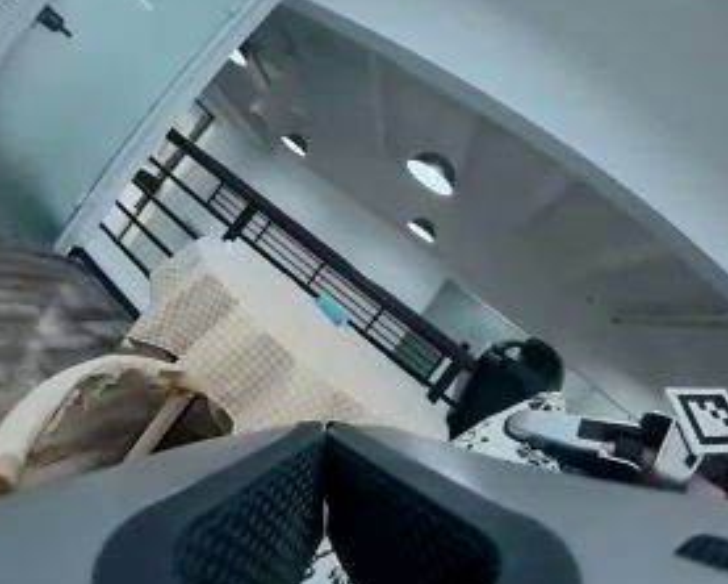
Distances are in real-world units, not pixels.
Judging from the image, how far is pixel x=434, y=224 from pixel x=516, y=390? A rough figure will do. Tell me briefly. The distance from pixel x=434, y=224 to pixel x=516, y=390 is 523 cm.
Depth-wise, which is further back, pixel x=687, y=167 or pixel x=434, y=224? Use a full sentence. Out of pixel x=687, y=167 and pixel x=434, y=224, the one further from the camera is pixel x=434, y=224.
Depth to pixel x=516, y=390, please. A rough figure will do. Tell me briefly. The z-distance from the camera to pixel x=516, y=390 is 111 cm.
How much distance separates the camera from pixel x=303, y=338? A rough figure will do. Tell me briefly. The camera's distance to pixel x=303, y=338 comes out to 98 cm.
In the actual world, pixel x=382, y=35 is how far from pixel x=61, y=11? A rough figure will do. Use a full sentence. The segment joining pixel x=382, y=35 and pixel x=61, y=11 has a length of 164 cm.
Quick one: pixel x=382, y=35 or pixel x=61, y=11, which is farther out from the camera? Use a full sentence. As for pixel x=61, y=11 and pixel x=382, y=35, the farther away is pixel x=382, y=35.
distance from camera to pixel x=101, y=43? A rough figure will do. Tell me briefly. The photo places pixel x=101, y=43 at a depth of 136 cm.
